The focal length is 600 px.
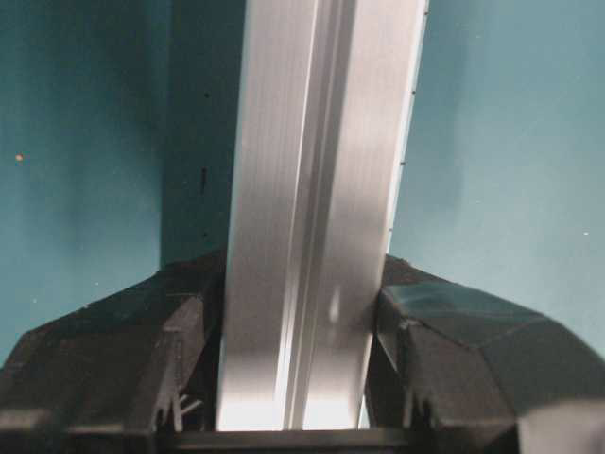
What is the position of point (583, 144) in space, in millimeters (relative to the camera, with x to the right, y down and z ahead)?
(86, -23, 175)

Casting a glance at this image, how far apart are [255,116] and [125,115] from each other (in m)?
0.074

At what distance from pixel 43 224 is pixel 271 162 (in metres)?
0.098

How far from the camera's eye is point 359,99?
10.8 cm

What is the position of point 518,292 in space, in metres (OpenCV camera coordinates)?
(0.071, 0.022, 0.188)

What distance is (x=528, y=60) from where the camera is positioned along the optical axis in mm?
168

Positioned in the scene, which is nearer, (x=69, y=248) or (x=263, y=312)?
(x=263, y=312)

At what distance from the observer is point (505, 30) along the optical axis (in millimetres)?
166

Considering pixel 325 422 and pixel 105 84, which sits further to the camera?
pixel 105 84

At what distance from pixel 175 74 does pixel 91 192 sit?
4.3cm

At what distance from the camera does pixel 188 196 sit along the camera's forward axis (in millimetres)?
177

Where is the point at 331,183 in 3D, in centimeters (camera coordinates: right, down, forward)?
(0.7, -0.7, 11.1)

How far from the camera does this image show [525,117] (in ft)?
0.567

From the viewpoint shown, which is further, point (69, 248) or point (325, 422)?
point (69, 248)

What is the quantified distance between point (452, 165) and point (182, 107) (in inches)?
3.13

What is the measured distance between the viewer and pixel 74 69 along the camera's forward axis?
16.6cm

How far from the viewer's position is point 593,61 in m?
0.169

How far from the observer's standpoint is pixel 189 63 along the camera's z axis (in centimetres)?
16.6

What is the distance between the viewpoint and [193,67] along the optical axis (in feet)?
0.546

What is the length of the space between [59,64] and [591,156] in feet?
0.507

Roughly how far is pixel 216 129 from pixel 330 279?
0.241 ft
